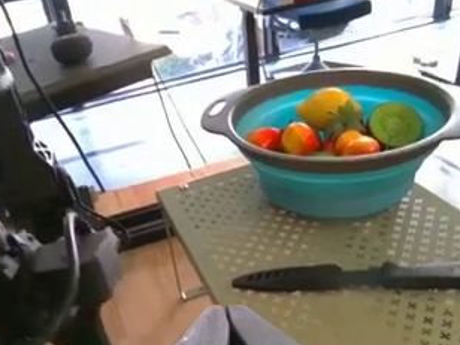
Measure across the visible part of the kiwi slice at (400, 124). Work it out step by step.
True span ≈ 4.7 cm
Endpoints: (369, 124), (421, 124)
Apparent span = 421 - 369 = 52 px
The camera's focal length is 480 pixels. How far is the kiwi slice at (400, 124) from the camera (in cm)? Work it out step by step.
Depth = focal length · true span / apparent span = 480 · 4.7 / 52 = 43.4 cm
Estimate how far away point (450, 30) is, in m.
3.760
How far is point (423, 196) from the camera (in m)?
0.436
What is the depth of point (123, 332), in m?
0.571
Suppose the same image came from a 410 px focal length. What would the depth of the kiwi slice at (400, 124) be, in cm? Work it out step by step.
Depth = focal length · true span / apparent span = 410 · 4.7 / 52 = 37.1 cm
